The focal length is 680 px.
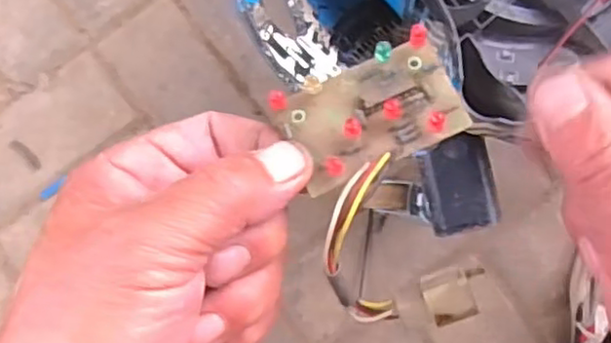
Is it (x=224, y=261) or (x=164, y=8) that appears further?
(x=164, y=8)

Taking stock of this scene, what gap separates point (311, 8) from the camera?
44.4cm

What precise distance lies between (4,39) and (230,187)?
592mm

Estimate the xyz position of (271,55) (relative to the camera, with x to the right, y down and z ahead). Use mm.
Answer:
(-19, -67, 391)

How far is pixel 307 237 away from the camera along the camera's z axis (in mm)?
660

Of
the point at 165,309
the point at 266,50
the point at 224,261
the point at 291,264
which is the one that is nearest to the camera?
the point at 165,309

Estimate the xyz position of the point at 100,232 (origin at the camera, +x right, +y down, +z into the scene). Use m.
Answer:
(-0.060, 0.018, 0.201)

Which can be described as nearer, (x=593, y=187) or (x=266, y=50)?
(x=593, y=187)

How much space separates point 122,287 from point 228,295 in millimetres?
42

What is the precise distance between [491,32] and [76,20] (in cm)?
44.6

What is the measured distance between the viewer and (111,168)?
0.750ft

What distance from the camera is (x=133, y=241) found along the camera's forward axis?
19.7 cm

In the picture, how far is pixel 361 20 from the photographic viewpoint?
50.2 centimetres

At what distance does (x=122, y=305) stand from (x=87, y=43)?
582 millimetres

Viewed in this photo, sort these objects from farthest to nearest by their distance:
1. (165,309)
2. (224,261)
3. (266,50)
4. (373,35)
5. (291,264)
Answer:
(291,264) → (373,35) → (266,50) → (224,261) → (165,309)

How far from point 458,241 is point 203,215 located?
0.536m

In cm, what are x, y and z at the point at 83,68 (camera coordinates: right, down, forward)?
(-23.4, -10.8, 72.3)

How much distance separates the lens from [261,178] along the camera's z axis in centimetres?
21.5

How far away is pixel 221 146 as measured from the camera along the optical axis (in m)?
0.242

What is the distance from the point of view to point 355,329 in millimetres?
695

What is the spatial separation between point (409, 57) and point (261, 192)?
0.233ft

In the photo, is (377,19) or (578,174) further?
(377,19)

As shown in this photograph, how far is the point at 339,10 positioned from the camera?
1.560 feet
